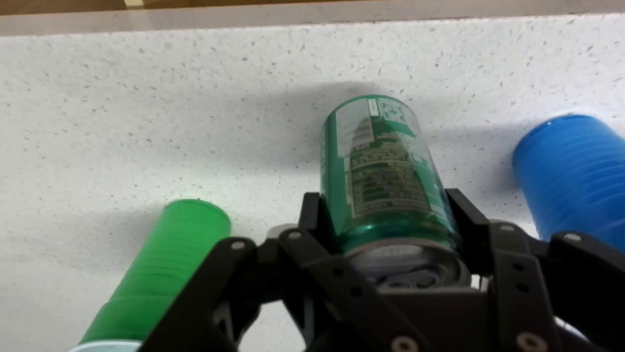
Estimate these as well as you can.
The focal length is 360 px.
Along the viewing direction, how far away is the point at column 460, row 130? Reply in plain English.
Roughly 22.9 centimeters.
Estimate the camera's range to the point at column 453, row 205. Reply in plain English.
15.4 centimeters.
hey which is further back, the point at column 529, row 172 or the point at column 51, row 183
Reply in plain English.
The point at column 51, row 183 is the farther one.
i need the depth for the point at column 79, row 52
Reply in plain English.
It's 20.2 centimeters away.
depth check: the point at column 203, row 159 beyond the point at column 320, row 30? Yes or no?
Yes.
